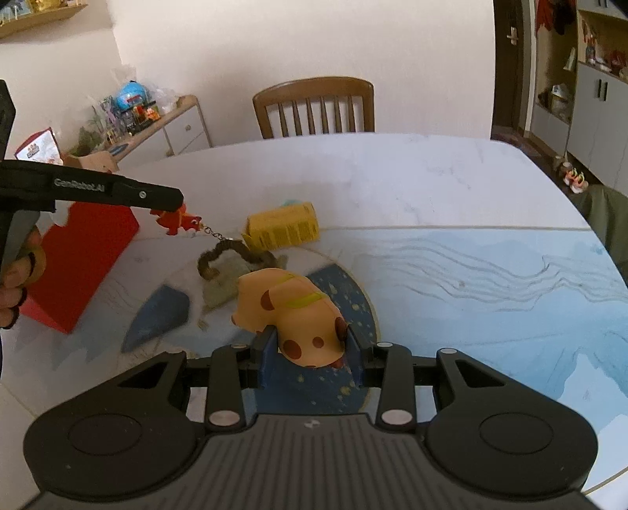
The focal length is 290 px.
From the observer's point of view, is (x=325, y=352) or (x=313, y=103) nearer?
(x=325, y=352)

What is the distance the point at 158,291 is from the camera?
29.4 cm

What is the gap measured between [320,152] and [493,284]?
0.347 meters

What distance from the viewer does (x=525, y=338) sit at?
0.185 metres

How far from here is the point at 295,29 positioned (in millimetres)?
841

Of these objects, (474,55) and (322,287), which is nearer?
(322,287)

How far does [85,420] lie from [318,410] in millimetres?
164

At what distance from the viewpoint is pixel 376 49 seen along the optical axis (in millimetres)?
864

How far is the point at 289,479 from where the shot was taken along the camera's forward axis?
1.55 inches

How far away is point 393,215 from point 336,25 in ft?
3.114

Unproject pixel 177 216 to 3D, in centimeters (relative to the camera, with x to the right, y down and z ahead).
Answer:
(-10.3, -3.5, 21.3)

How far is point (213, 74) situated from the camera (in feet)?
3.248

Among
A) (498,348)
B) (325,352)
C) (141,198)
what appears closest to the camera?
(325,352)

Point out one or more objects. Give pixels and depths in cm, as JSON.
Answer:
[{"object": "pale green scrap", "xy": [224, 286], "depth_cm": 27.8}, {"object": "dark blue starry mat", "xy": [353, 302], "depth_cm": 24.6}, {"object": "charm", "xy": [177, 222], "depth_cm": 21.7}, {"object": "red box", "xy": [75, 267], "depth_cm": 27.9}, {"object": "white marble table", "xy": [393, 184], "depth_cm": 36.7}, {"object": "yellow box", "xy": [283, 230], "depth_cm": 29.3}]

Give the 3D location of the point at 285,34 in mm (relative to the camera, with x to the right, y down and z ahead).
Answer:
(-86, -848, 859)

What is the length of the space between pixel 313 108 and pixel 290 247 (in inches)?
35.00

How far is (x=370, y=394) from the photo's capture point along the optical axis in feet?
0.602

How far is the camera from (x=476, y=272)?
24.3 centimetres
